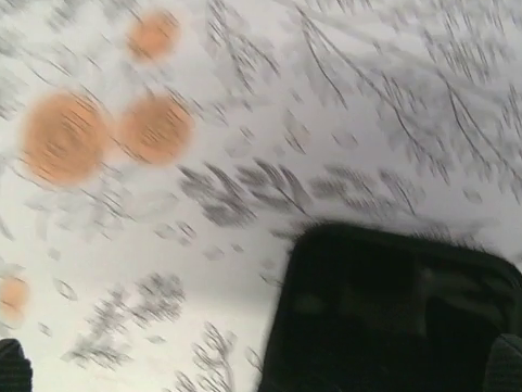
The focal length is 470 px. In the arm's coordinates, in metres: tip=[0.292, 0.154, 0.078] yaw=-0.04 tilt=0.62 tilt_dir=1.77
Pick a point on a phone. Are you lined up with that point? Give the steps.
Phone: at (398, 306)
Going straight down, the gripper lands at: (298, 333)
Offset right in the picture ≈ 0.034 m
Offset up in the picture ≈ 0.008 m
Picture right, in the arm's axes = (cos(yaw), sin(yaw)) = (cos(-0.04), sin(-0.04)) = (0.999, -0.040)
Picture up, in the arm's axes = (-sin(yaw), cos(yaw)) = (0.040, 0.999)
Move = offset right × picture right + offset up × picture up = 0.034 × (0.999, -0.040) + 0.008 × (0.040, 0.999) = (0.034, 0.007) m
New position = tip + move = (0.292, 0.154) + (0.034, 0.007) = (0.326, 0.161) m
Length of the move = √(0.034² + 0.007²) = 0.035 m
Lined up (within 0.02 m)? 0.035 ≥ 0.02, so no
